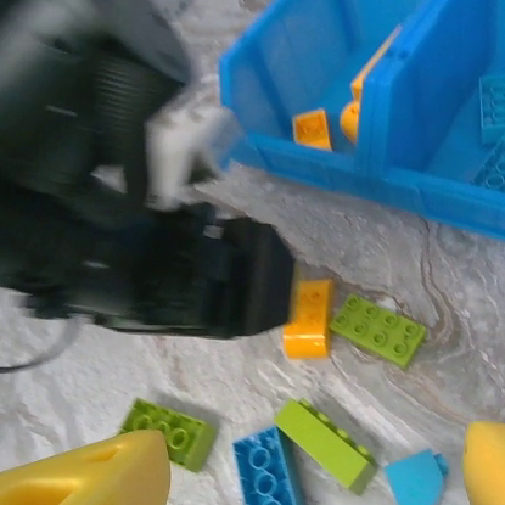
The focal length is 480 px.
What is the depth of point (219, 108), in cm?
27.1
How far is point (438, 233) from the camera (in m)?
0.38
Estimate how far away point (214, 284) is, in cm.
21.8
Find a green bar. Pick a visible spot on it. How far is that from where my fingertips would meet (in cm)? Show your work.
Where the fingertips would meet: at (314, 448), depth ≈ 9.3 cm
Green bar: at (324, 444), depth ≈ 28.1 cm
Forward = object depth - fingertip depth = 28.1 - 9.3 = 18.8 cm
Right of the fingertips ≈ 0.8 cm
Down from the fingertips ≈ 6.9 cm
Straight-line distance = √(forward² + right² + down²) = √(18.8² + 0.8² + 6.9²) = 20.0 cm
